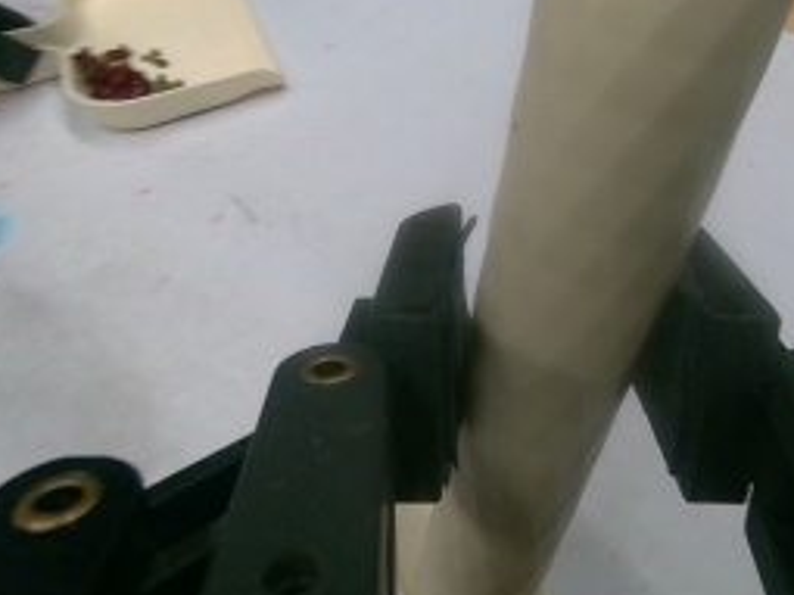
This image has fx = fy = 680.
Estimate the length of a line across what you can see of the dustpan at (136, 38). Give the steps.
Actual size ≈ 12.4 cm
Endpoints: (33, 73), (243, 4)
Apparent size = sqrt((243 - 33)^2 + (73 - 4)^2) = 221 px
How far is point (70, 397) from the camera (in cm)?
24.5
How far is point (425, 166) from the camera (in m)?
0.320
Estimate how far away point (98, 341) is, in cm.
26.1
